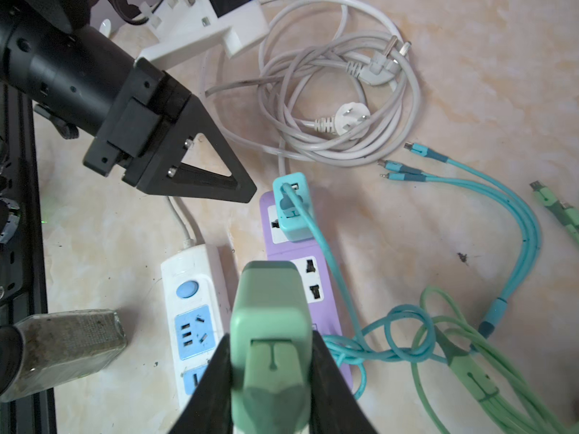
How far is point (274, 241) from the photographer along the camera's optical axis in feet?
0.709

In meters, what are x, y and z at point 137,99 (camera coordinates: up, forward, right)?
(0.061, 0.126, -0.084)

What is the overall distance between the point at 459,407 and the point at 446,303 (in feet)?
0.220

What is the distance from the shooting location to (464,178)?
23.7 centimetres

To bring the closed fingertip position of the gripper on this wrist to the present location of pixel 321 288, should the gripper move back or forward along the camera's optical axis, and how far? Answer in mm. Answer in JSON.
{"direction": "forward", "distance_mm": 105}

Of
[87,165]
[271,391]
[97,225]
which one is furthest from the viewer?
[97,225]

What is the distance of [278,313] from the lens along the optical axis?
7.7cm

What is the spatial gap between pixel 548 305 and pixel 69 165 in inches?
21.26

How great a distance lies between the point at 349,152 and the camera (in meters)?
0.244

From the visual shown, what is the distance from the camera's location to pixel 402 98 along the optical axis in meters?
0.261

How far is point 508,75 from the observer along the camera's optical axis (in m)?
0.256

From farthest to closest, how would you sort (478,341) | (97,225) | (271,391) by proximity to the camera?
(97,225), (478,341), (271,391)

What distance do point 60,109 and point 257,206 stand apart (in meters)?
0.170

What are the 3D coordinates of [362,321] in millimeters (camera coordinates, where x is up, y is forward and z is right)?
(-83, 218, 62)

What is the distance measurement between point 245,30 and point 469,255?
24.2cm

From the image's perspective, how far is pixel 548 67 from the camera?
25.2cm

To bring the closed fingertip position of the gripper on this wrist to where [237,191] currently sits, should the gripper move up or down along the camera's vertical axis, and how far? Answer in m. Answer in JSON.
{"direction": "up", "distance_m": 0.066}

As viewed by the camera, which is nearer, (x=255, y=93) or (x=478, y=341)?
(x=478, y=341)

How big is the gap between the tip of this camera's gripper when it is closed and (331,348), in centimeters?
8.7

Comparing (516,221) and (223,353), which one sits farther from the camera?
(516,221)

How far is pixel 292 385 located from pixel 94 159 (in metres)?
0.144

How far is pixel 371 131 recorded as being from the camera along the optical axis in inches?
10.09

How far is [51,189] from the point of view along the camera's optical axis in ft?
1.031

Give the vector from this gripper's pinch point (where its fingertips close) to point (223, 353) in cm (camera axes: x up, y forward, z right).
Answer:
(0.4, -1.5, -1.3)

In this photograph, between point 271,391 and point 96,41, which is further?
point 96,41

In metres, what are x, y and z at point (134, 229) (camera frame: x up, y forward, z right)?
(-0.014, 0.277, -0.186)

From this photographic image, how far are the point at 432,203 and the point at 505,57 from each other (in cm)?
16.9
